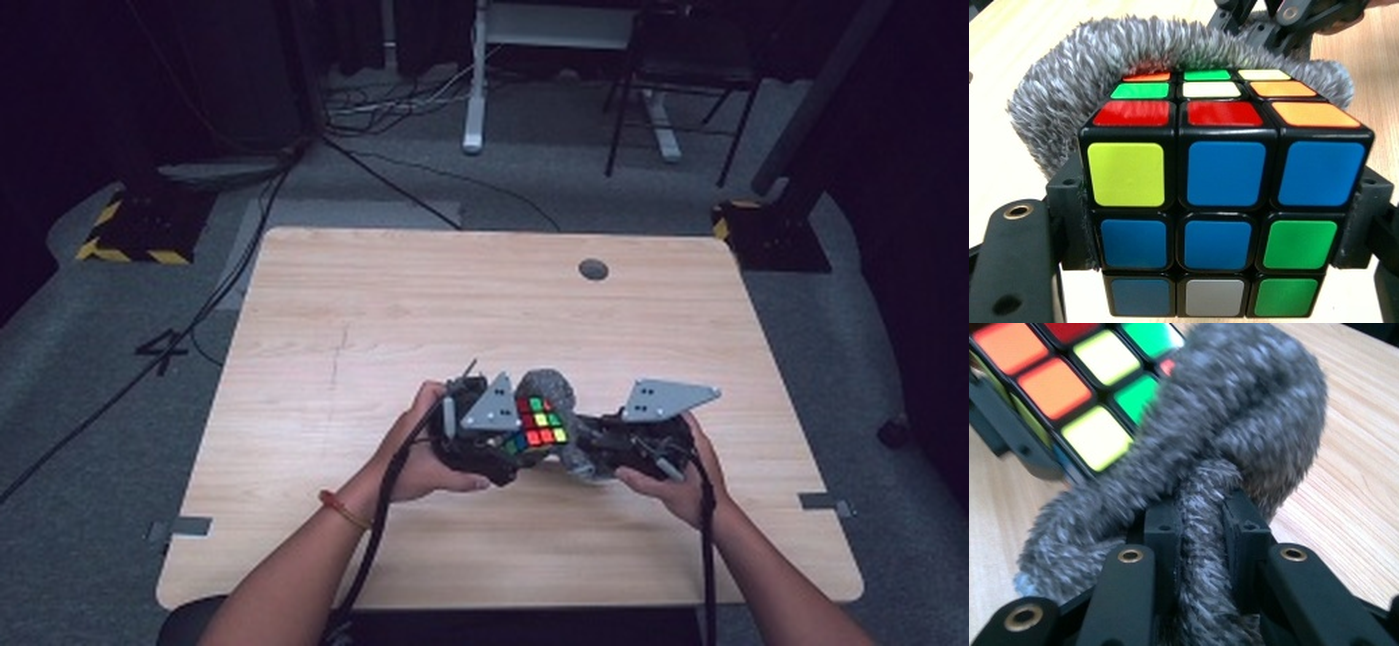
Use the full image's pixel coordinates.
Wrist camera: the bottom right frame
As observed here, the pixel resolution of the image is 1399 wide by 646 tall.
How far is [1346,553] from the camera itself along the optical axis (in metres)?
0.211

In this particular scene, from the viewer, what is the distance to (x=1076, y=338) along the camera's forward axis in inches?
5.05

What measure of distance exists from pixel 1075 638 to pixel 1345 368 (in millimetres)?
425

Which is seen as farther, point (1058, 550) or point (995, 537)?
point (995, 537)

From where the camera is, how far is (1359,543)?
217 mm

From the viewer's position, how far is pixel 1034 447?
100mm

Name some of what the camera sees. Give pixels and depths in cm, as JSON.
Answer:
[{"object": "fuzzy grey duster", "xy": [1235, 407], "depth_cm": 8.9}]

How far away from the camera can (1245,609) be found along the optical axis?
77 mm

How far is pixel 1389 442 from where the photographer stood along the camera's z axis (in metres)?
0.292

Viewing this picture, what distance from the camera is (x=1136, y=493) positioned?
0.086 meters

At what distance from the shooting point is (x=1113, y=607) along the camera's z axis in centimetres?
5.4

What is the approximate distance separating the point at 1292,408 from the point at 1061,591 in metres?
0.083

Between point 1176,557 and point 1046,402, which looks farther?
point 1046,402

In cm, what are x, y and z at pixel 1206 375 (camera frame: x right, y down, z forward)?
(0.6, -3.1, 8.7)

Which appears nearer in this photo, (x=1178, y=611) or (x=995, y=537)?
(x=1178, y=611)

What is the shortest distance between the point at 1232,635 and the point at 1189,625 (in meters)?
0.011

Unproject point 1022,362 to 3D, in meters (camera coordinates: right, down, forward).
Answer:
(-0.065, -0.049, 0.118)

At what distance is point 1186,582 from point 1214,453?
38 millimetres
